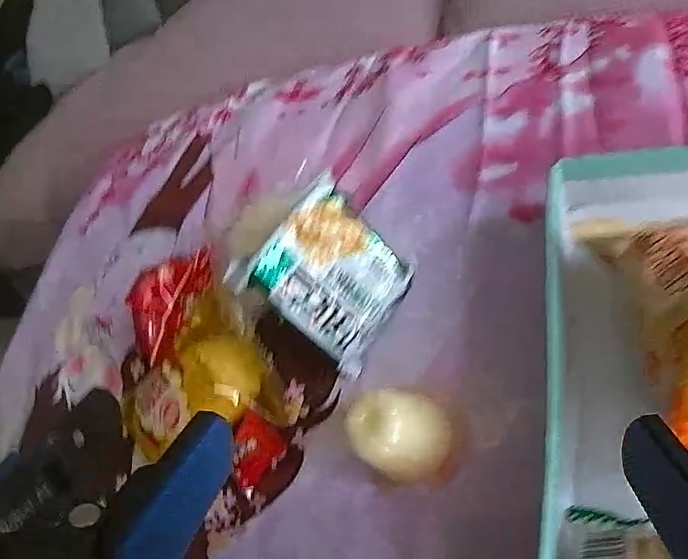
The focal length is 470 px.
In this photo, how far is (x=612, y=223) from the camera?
153mm

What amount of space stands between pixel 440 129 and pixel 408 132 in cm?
2.0

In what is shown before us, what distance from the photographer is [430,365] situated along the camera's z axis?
0.194 m

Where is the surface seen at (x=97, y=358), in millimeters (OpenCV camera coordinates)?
(-182, 56, 308)

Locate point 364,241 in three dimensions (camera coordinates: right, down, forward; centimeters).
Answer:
(0.9, -1.6, 20.2)

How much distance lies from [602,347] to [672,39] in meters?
0.215

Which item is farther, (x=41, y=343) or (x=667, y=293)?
(x=41, y=343)

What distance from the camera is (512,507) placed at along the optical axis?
0.488 ft

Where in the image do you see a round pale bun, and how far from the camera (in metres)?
[401,435], 0.157 metres

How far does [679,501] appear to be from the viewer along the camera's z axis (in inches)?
2.57

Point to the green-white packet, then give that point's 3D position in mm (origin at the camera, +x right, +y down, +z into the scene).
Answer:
(332, 281), at (-5, 1, 200)

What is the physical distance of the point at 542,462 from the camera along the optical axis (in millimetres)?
151

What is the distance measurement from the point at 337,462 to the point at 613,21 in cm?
32.4

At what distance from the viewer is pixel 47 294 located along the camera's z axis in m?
0.403

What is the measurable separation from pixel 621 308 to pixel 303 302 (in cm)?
13.1

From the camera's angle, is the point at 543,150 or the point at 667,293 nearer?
the point at 667,293

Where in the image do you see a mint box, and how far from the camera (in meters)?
(558,318), 0.150 meters

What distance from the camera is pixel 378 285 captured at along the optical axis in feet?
0.665

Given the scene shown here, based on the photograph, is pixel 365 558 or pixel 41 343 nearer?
pixel 365 558

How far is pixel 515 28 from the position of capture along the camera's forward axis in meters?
0.302
